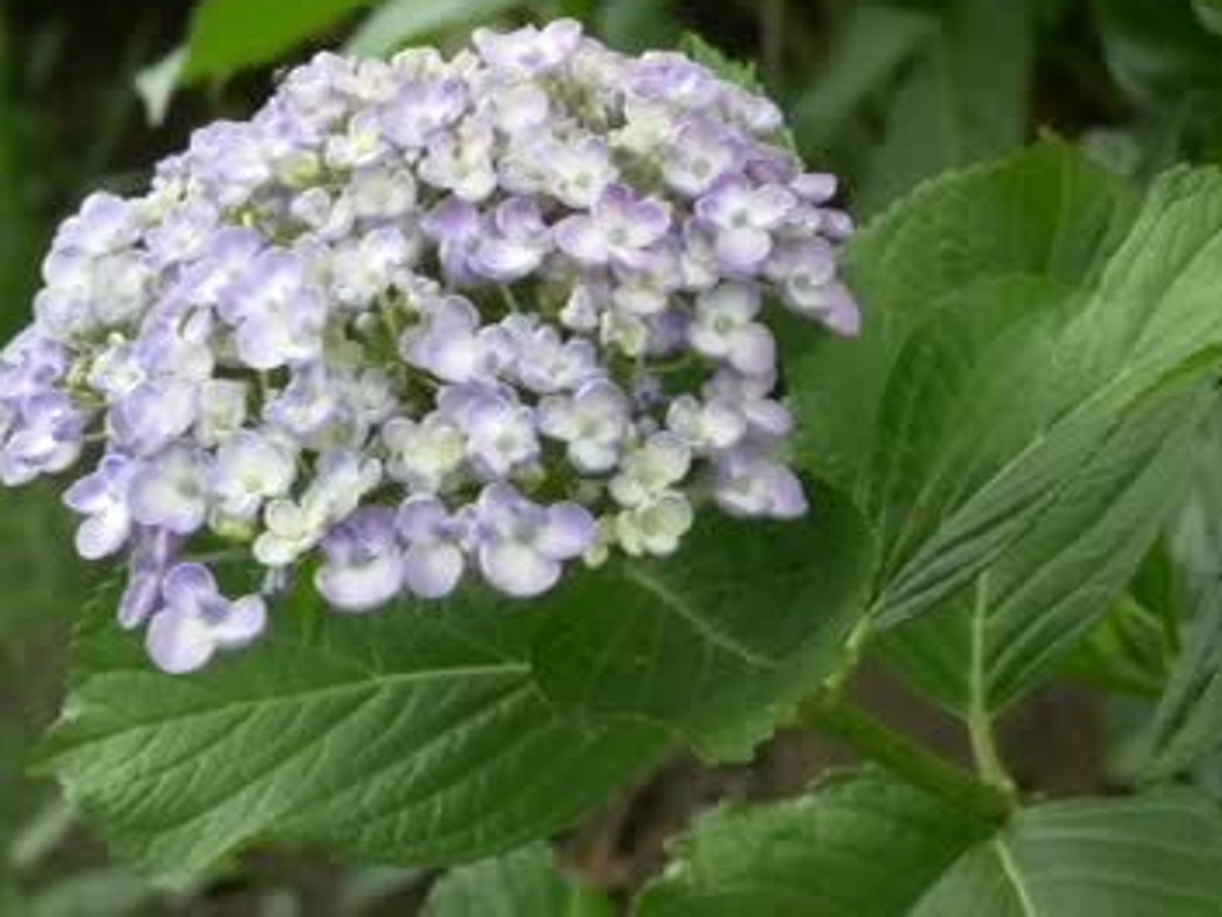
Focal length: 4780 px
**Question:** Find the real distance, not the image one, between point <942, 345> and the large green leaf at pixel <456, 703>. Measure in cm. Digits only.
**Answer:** 10

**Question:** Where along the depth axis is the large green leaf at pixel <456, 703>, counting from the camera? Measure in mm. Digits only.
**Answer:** 776

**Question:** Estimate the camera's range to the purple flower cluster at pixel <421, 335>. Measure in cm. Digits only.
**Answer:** 70

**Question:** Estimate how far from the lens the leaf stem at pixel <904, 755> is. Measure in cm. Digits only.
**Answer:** 80

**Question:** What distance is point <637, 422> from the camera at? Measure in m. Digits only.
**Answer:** 0.71

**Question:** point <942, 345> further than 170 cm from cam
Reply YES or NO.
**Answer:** NO

